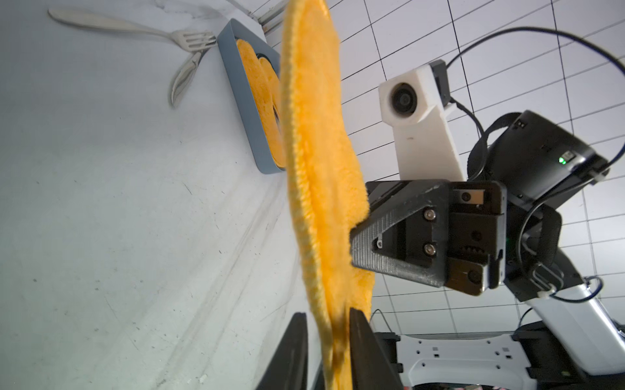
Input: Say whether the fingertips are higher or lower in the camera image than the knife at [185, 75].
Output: lower
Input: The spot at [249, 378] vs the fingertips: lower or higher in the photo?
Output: lower
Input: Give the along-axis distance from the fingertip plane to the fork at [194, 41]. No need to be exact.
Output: roughly 14 inches
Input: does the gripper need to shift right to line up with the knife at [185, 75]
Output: nope
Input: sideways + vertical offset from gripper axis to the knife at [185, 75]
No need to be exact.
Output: 8 inches left / 4 inches up
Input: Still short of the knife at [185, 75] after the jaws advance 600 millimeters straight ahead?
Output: nope
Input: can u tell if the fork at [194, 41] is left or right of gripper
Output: left
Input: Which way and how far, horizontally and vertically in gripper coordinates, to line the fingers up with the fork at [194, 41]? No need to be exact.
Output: 8 inches left / 5 inches up
